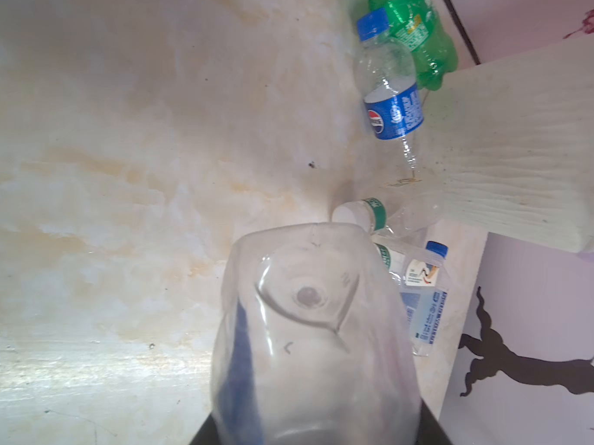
Say whether the Pepsi bottle near (391, 94) is located less than 200 mm from the camera that shot this. Format: JSON
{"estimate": false}
Say whether the spot at (499, 414) is located less than 500 mm from the camera that shot this. Format: JSON
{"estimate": false}
Say whether the spot at (147, 27) is located less than 90 mm from the camera that shot this. Format: JSON
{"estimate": false}
Say whether the spot at (415, 256) is located less than 830 mm from the camera that shot this. Format: JSON
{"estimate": true}
Say whether the spot at (519, 220) is located less than 160 mm from the camera that shot this. Format: JSON
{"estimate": false}
Say whether the spot at (103, 229) is located less than 400 mm from the camera that shot this. Format: JSON
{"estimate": true}
Which object has the greater depth, the spot at (521, 96) or the spot at (510, 402)? Format: JSON
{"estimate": "spot at (510, 402)"}
